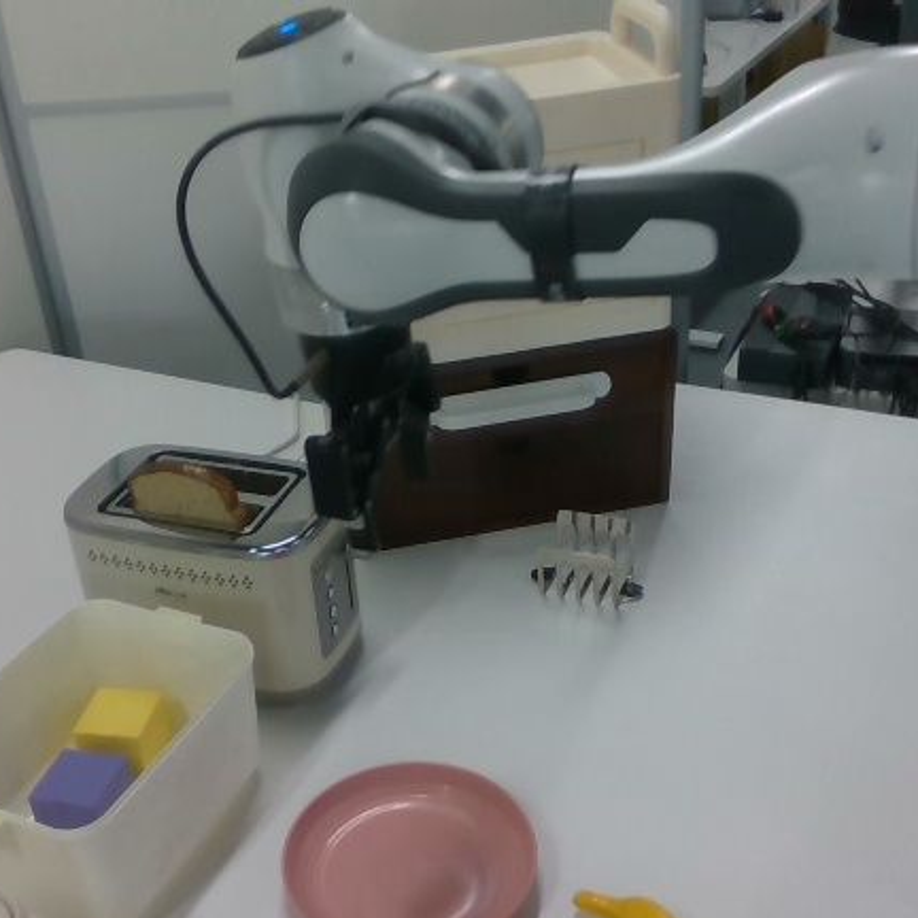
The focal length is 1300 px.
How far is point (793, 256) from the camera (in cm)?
61.3
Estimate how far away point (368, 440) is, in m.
0.877
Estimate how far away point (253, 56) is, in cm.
72.7
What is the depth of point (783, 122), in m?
0.600
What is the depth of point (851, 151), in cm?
59.0
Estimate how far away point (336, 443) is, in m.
0.839
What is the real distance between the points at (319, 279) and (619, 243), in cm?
15.8
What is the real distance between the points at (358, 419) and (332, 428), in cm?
1.8
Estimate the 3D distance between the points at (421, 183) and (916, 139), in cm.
22.7
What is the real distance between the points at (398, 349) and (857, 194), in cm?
32.4
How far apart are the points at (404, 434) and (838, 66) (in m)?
0.425
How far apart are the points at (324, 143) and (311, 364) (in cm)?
15.9
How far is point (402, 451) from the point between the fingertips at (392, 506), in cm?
4.7
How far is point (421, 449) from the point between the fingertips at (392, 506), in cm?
4.9
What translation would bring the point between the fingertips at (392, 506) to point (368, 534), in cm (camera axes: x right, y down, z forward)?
-1.7, 1.9, -4.4
